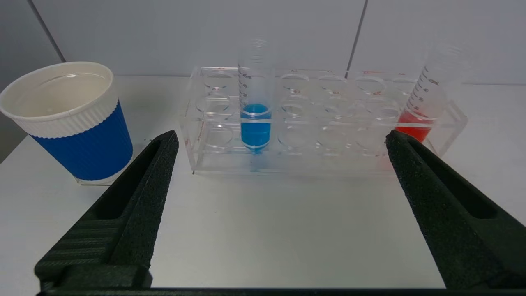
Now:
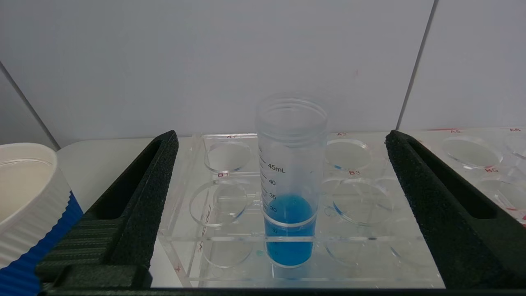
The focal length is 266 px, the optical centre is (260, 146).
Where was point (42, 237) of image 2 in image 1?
[104, 118]
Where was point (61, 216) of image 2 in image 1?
[112, 109]
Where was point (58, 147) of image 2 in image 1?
hidden
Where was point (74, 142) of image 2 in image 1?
hidden
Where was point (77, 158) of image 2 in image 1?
hidden
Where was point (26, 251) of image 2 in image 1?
[97, 125]
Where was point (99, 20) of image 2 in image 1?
out of view
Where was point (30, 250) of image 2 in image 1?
[98, 125]
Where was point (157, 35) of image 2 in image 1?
out of view
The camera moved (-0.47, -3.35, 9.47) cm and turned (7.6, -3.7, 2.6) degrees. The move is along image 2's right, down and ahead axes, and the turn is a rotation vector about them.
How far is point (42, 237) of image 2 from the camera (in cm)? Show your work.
Match in image 1: (104, 118)
Lens distortion: small
Corrected for the turn = (104, 118) rotated by (-7.6, 3.7, -2.6) degrees = (126, 160)
Disparity in x = 126 − 42 = 84 px
Pixels from centre = 126 − 260 = -134 px
Depth = (focal length × move right − pixels from centre × move ahead) / disparity = (266 × (-0.47) − (-134) × 9.47) / 84 = (-125.02 − (-1268.98)) / 84 = 1143.96 / 84 = 13.6 cm
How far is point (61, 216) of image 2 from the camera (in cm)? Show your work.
Match in image 1: (112, 109)
Lens distortion: small
Corrected for the turn = (112, 109) rotated by (-7.6, 3.7, -2.6) degrees = (134, 151)
Disparity in x = 134 − 61 = 73 px
Pixels from centre = 134 − 260 = -126 px
Depth = (focal length × move right − pixels from centre × move ahead) / disparity = (266 × (-0.47) − (-126) × 9.47) / 73 = (-125.02 − (-1193.22)) / 73 = 1068.2 / 73 = 14.6 cm
